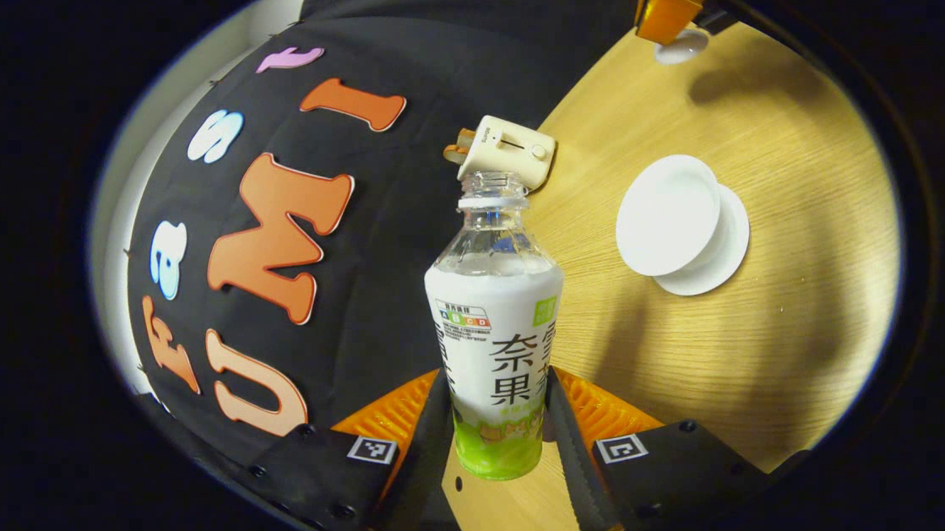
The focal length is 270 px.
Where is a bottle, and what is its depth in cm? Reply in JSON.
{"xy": [496, 279], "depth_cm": 9.3}
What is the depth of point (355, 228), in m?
0.55
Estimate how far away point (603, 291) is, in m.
0.29
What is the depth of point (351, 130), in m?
0.56
